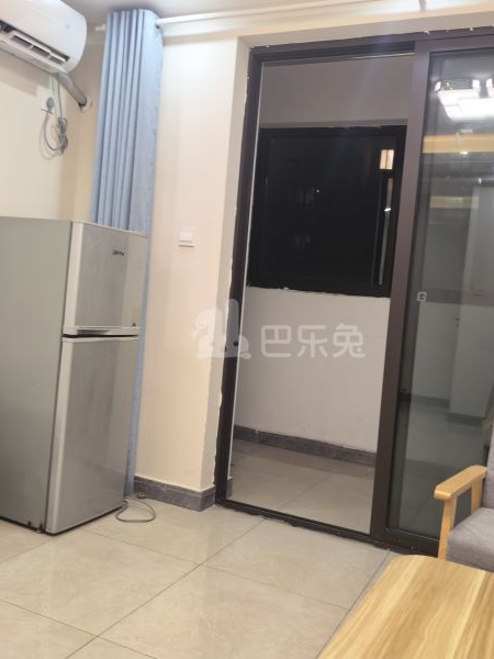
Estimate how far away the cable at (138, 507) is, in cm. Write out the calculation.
Endpoints: (114, 513), (156, 513)
Physical size ≈ 19.9 cm
Size in pixels = 156 - 114 = 42 px
Focal length ≈ 610 px
Distance = focal length · physical size / size in pixels = 610 · 19.9 / 42 = 289.0 cm
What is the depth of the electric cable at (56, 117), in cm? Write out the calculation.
Endpoints: (50, 77), (55, 156)
Physical size ≈ 41.0 cm
Size in pixels = √((55 - 50)² + (156 - 77)²) = 79 px
Distance = focal length · physical size / size in pixels = 610 · 41.0 / 79 = 316.6 cm
